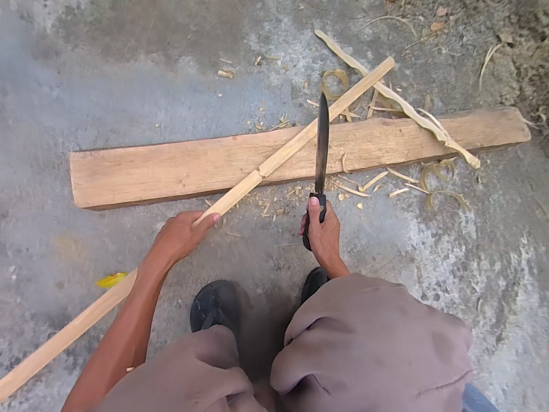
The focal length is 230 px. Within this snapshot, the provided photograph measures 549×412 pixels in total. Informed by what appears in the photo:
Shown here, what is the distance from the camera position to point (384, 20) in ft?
2.13

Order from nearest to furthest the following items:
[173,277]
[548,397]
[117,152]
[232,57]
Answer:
[117,152] < [173,277] < [232,57] < [548,397]

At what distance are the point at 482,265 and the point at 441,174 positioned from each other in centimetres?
28.3

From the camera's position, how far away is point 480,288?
2.117 ft

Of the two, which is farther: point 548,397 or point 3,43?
point 548,397

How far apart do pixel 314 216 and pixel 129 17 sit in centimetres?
63.1

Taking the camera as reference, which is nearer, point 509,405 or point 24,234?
point 24,234

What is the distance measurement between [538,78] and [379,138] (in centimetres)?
62.0

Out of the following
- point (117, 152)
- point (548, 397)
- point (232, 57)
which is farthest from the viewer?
point (548, 397)

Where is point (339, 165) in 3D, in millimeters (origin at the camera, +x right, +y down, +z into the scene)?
(155, -96, 545)

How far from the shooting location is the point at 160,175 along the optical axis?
48.1 centimetres

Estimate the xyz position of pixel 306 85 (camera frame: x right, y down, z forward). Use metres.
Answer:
(0.084, -0.315, 0.603)

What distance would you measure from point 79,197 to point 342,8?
79.0 centimetres

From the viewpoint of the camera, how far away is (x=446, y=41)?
0.68 meters

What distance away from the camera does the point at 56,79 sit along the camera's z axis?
1.660 feet

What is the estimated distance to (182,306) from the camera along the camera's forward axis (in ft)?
1.70

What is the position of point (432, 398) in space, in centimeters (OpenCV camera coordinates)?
(9.7, 11.9, 14.2)

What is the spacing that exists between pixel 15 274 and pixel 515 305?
124.0cm

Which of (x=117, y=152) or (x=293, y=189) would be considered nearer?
(x=117, y=152)

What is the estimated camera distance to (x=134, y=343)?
29.3 cm

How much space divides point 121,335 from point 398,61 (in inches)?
34.13

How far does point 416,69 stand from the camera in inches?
25.99

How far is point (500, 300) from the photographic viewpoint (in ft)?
2.15
